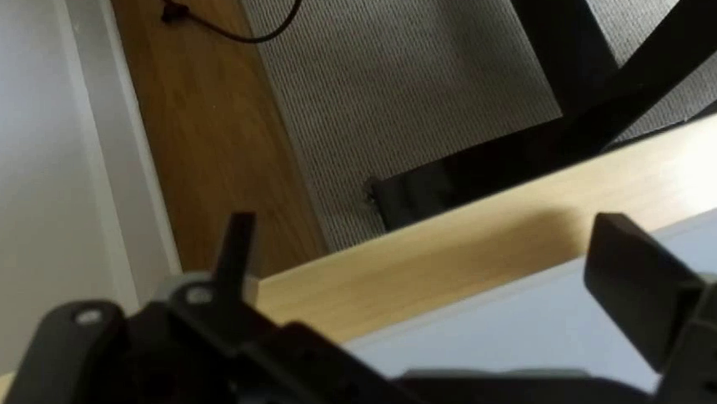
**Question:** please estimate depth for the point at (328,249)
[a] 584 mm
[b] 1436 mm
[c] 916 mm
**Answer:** c

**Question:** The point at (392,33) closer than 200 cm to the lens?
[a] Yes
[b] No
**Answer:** a

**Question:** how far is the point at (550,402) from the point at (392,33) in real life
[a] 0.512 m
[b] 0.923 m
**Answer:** b

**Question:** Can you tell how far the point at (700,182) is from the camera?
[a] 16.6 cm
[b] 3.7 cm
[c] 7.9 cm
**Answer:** a

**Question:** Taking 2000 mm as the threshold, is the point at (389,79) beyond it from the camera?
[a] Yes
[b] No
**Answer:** b

